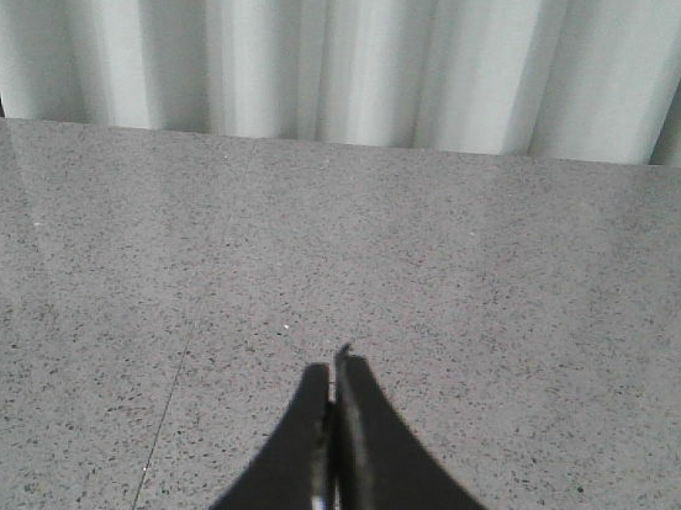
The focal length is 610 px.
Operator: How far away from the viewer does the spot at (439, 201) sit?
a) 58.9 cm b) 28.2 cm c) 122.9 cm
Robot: a
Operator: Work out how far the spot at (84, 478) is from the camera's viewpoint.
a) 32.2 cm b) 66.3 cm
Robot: a
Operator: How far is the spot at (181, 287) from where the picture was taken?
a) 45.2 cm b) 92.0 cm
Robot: a
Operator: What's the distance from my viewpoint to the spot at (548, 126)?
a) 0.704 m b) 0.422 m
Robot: a
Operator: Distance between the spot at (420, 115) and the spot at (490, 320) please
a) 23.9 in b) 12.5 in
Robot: b
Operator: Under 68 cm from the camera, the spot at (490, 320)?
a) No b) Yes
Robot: b
